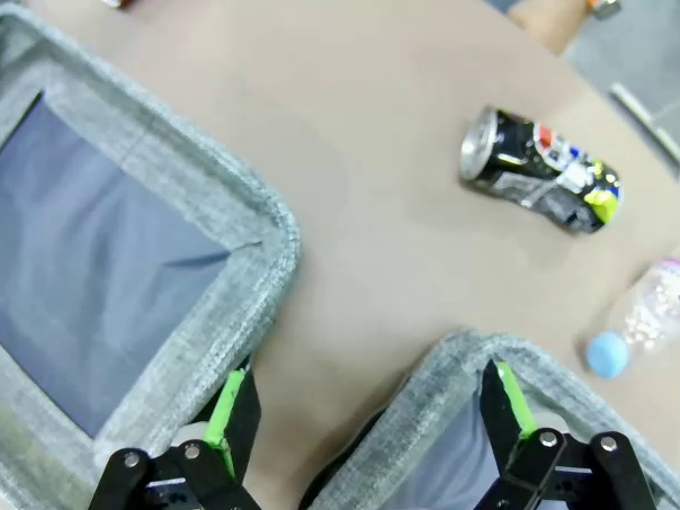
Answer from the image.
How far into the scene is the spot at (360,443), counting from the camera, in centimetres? 23.2
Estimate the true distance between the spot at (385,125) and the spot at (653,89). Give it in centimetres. 190.1
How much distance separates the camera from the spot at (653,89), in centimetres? 137.1
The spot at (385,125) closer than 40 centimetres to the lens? yes
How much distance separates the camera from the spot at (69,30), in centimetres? 25.9
